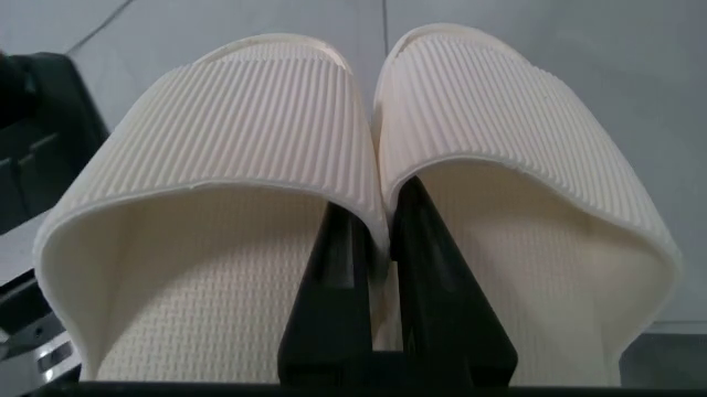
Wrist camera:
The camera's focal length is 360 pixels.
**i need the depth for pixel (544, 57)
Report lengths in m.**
0.33 meters

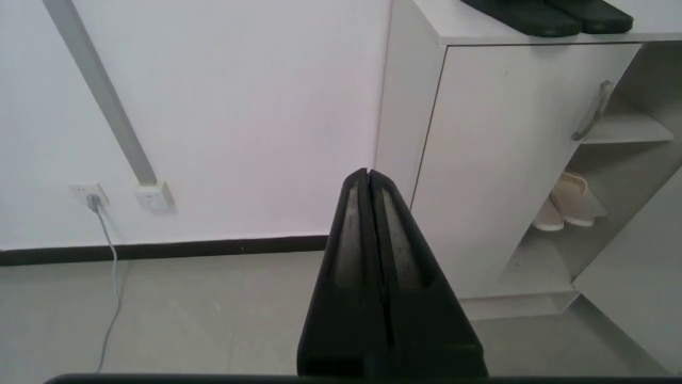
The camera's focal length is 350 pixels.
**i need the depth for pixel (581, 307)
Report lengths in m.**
0.84 meters

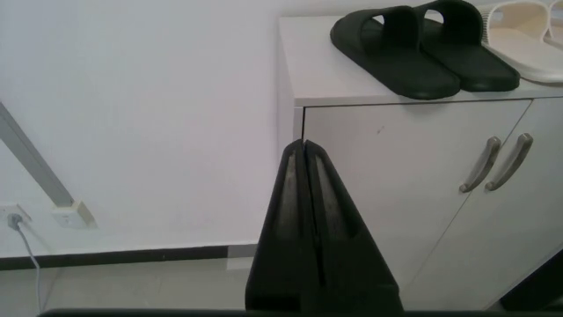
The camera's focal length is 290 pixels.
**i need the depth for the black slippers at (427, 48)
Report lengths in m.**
0.28 meters

